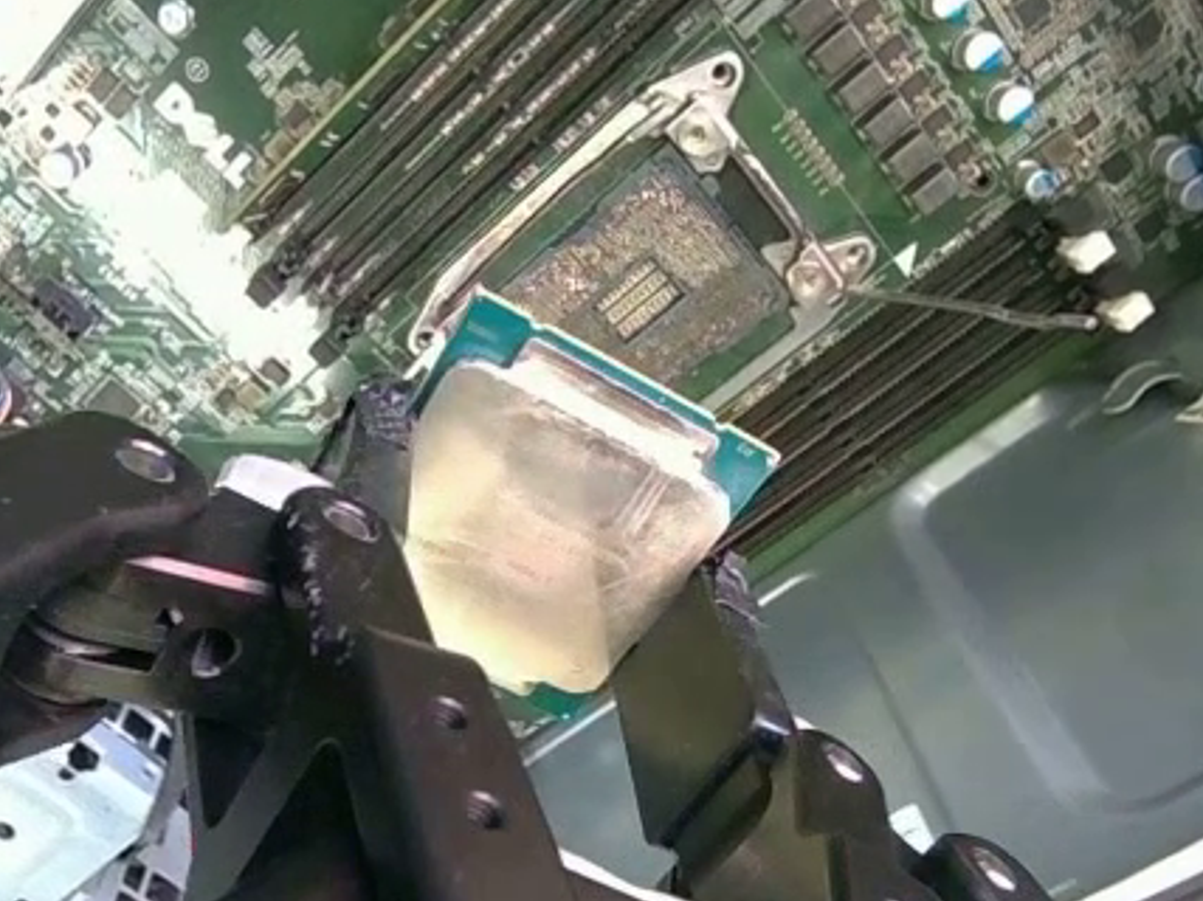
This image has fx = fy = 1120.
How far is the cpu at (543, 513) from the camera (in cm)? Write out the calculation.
Actual span ~ 4.0 cm
Opposite edges: (410, 439), (678, 589)
Apparent span = sqrt((678 - 410)**2 + (589 - 439)**2) = 307 px
Distance from the camera = focal length * actual span / apparent span = 1120 * 4.0 / 307 = 14.6 cm
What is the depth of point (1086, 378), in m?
0.288
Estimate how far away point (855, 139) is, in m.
0.261
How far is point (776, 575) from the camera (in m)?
0.324
